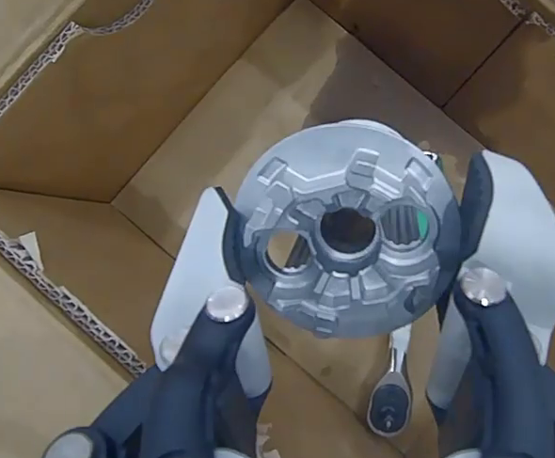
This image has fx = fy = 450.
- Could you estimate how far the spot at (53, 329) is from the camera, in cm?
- 20.3 cm
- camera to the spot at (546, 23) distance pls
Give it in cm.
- 17.6 cm
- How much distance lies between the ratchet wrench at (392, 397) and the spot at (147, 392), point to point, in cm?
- 26.8 cm
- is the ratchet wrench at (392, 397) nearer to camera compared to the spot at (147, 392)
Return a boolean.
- false
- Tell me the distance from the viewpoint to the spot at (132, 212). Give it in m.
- 0.360 m
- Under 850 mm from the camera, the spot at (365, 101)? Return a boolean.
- true
